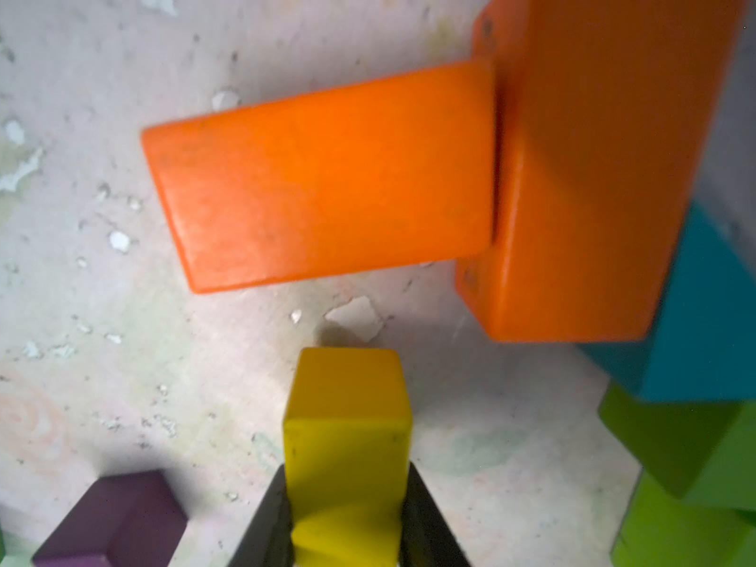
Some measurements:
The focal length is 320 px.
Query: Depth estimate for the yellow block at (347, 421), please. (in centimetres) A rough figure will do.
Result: The depth is 7 cm.
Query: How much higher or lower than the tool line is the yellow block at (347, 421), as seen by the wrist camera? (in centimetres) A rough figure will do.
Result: Should be 4 cm up.
